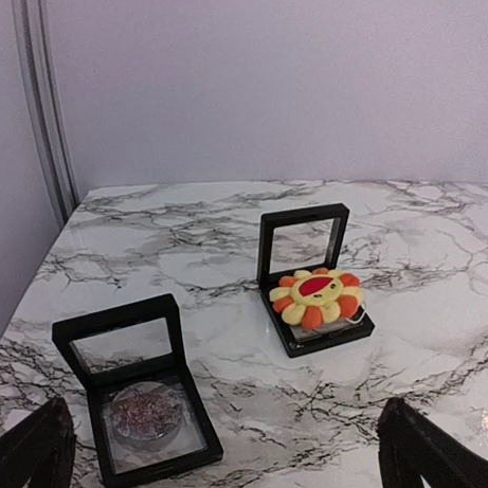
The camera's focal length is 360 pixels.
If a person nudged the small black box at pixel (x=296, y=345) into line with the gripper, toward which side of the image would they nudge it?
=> Left
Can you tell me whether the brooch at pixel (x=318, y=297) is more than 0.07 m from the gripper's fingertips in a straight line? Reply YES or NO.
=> YES
